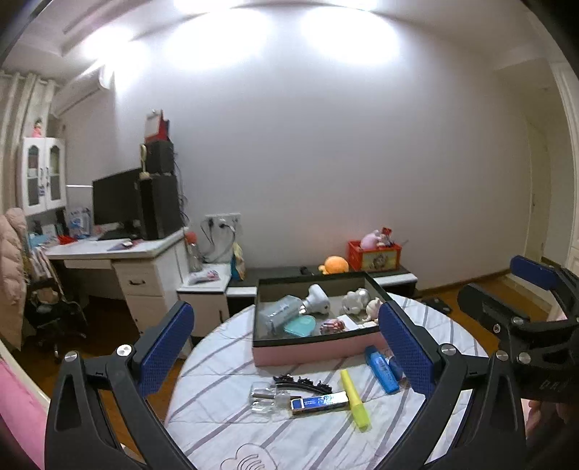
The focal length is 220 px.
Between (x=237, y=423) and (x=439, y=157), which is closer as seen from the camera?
(x=237, y=423)

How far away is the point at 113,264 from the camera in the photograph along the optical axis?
3.138 ft

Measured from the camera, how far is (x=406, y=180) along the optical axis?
1.44 meters

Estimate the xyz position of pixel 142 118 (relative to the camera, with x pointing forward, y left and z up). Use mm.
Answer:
(1263, 1077, 910)

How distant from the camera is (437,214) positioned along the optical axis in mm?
1509

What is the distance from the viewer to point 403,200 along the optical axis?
1477 mm

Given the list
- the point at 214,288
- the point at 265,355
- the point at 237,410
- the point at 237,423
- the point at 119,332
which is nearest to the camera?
the point at 237,423

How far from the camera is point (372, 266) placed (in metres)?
1.35

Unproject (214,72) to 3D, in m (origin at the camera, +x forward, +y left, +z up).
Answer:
(1.207, 0.498, 1.181)

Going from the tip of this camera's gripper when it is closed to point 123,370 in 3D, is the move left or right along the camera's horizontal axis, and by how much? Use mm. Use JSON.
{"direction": "left", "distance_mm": 54}

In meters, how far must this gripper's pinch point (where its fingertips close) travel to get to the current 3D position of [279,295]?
0.43

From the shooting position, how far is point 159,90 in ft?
3.98

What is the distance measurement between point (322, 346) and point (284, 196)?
47.60 inches

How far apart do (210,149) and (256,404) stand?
4.778 ft

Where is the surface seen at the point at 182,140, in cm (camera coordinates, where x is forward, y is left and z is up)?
(132.8, 71.0, 68.3)

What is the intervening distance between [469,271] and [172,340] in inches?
98.21

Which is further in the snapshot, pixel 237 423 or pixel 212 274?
pixel 212 274

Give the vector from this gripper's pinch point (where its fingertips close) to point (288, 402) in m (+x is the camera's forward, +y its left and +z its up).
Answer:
(0.123, -0.007, -0.200)

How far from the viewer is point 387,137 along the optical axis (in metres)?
1.36

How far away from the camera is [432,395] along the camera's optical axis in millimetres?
43

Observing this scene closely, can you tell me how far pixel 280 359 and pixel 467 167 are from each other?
213.2 centimetres

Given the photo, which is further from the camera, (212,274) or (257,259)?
(257,259)

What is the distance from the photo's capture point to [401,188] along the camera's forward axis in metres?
1.46

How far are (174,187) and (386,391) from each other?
1456 millimetres

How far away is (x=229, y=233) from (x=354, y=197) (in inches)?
35.16

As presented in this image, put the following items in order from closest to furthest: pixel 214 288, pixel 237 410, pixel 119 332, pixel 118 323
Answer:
1. pixel 237 410
2. pixel 214 288
3. pixel 119 332
4. pixel 118 323

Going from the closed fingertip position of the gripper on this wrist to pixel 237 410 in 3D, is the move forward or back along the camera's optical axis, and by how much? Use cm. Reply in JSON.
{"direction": "forward", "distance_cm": 10.7}
